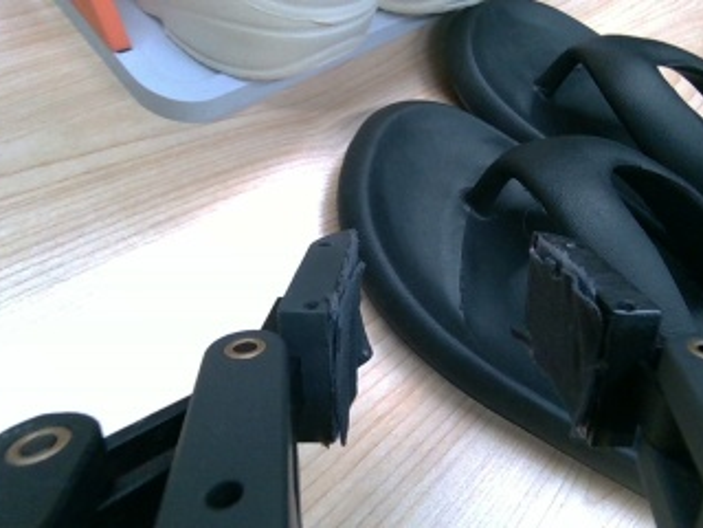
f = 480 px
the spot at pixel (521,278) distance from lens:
19.0 centimetres
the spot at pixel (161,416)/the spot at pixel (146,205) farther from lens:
the spot at pixel (146,205)
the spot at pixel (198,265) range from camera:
17.1 centimetres
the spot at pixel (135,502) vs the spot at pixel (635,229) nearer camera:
the spot at pixel (135,502)
